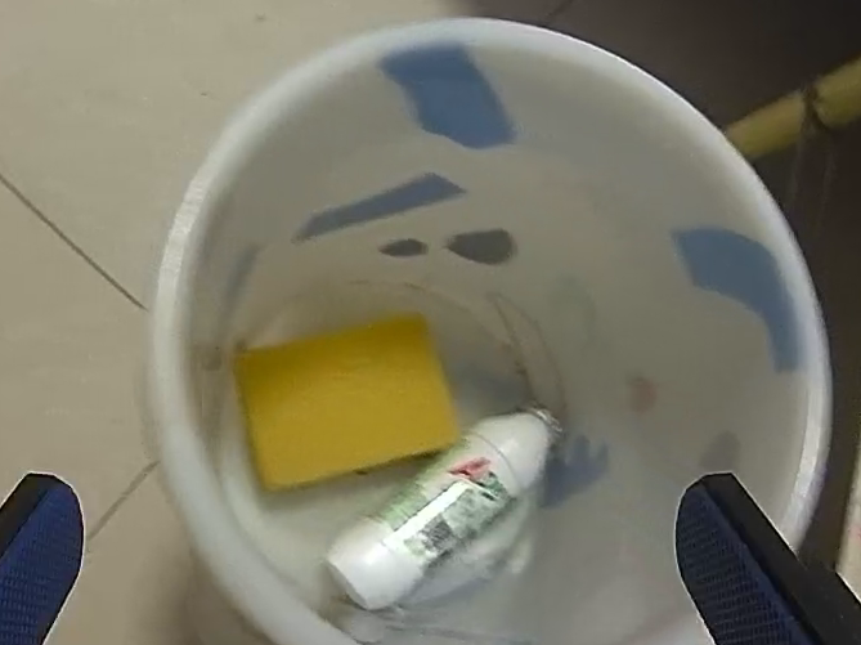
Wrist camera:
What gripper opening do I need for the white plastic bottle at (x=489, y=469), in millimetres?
It's about 36 millimetres across.
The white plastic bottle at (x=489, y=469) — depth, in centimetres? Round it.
Close to 33 centimetres.
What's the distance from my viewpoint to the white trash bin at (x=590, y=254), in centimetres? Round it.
It's 30 centimetres away.
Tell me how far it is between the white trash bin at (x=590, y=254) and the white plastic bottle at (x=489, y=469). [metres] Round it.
~0.10 metres
